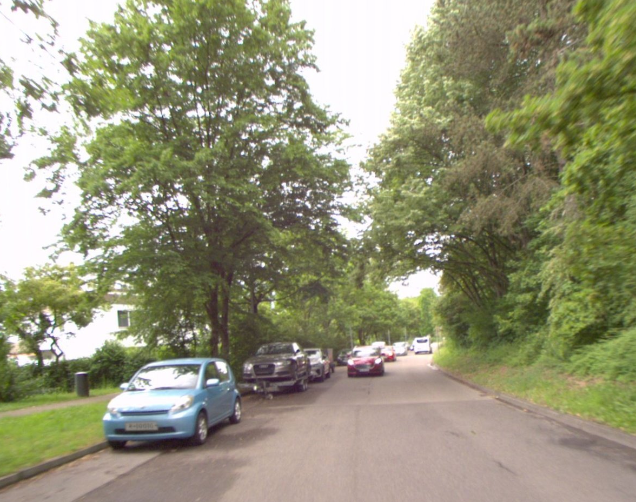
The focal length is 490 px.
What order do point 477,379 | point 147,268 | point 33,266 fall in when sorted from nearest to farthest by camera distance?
point 147,268, point 477,379, point 33,266

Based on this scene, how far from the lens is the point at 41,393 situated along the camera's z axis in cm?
2054

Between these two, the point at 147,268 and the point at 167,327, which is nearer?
the point at 147,268

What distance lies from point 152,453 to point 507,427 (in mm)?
6772

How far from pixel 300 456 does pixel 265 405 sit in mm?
7797

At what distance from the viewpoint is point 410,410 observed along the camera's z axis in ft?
39.9

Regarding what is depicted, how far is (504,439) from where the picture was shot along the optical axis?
802 centimetres

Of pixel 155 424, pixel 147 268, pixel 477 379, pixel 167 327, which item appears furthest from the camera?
pixel 167 327

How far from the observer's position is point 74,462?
24.5ft

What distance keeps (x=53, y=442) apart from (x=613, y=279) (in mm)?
10206

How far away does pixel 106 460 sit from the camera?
7834 millimetres

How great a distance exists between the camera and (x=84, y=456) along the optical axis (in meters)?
7.85

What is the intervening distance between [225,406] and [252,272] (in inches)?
399

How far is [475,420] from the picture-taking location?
10124mm

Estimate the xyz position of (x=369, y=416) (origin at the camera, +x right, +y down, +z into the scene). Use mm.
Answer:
(1237, 4050, 11552)

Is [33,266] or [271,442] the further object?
[33,266]

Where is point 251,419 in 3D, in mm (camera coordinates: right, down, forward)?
(-1725, 4232, 11966)

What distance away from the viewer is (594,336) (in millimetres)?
12147

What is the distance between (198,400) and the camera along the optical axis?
8497mm

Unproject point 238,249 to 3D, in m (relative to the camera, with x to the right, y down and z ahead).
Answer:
(-3.03, 0.04, 19.19)

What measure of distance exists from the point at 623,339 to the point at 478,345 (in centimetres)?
1359

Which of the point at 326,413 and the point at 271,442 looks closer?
the point at 271,442

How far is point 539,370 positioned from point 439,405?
3.86 metres
